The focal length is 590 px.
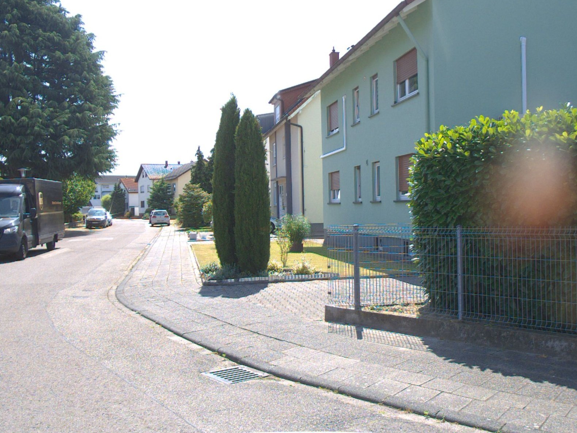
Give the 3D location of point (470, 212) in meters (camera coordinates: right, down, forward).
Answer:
(2.17, -0.04, 7.02)

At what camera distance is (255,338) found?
7.32 metres

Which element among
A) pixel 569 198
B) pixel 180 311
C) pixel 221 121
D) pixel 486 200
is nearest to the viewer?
pixel 569 198

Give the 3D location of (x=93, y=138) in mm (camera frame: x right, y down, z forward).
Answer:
(-14518, -5521, 43779)

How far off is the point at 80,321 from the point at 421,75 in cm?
1081

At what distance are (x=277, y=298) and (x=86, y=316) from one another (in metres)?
3.13

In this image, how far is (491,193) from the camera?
6.80 m

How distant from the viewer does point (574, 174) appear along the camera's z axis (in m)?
6.02

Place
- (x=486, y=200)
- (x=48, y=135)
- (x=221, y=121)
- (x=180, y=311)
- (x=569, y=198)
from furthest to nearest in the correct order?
(x=48, y=135) → (x=221, y=121) → (x=180, y=311) → (x=486, y=200) → (x=569, y=198)

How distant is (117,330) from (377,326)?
3532 millimetres

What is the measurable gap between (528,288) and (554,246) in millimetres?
614

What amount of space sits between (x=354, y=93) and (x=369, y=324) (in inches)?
598

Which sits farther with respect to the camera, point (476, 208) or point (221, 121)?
point (221, 121)

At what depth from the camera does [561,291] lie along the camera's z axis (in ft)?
20.7

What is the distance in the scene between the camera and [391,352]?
6474mm

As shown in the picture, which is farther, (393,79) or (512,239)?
(393,79)

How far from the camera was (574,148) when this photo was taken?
6047 millimetres

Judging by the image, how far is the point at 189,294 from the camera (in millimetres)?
11187

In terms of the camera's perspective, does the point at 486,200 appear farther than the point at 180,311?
No

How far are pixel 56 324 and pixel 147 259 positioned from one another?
11.4 m

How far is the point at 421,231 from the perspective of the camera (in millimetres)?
7742

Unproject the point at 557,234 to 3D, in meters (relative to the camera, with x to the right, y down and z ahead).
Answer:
(2.84, 0.18, 6.23)

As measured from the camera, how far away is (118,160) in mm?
49386
